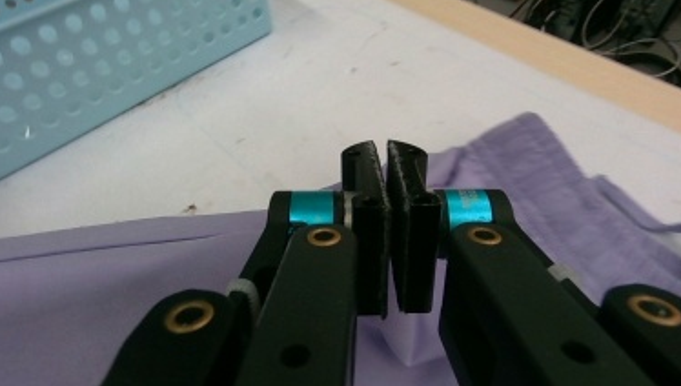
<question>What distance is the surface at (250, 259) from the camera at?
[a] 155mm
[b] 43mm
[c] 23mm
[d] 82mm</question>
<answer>[d] 82mm</answer>
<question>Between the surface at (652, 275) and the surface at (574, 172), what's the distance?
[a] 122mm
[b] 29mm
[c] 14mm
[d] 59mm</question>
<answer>[d] 59mm</answer>
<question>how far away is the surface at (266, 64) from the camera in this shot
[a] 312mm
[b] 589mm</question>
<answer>[a] 312mm</answer>
